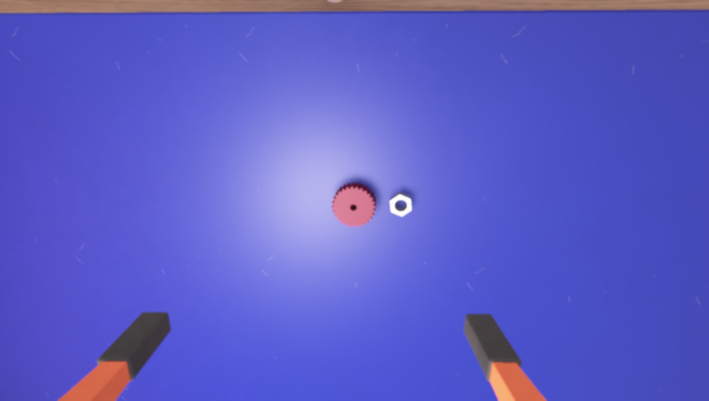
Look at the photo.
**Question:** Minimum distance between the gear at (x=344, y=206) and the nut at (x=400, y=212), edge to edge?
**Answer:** About 1.4 cm

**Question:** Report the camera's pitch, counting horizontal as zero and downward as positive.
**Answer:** About 68 degrees

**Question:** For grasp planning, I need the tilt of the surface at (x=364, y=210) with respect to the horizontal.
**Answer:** About 0 degrees

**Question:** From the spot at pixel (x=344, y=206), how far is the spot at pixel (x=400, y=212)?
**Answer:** About 5.3 cm

